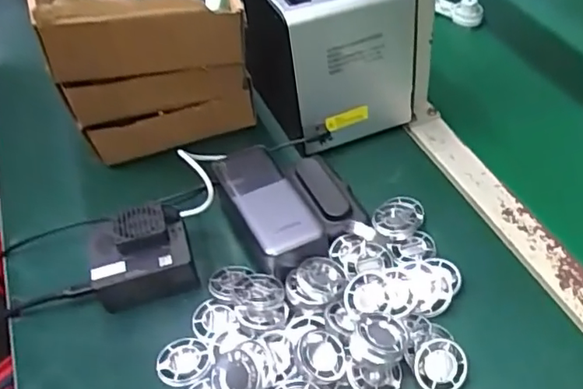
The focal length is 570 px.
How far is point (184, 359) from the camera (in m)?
0.418
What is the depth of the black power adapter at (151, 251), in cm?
46.7
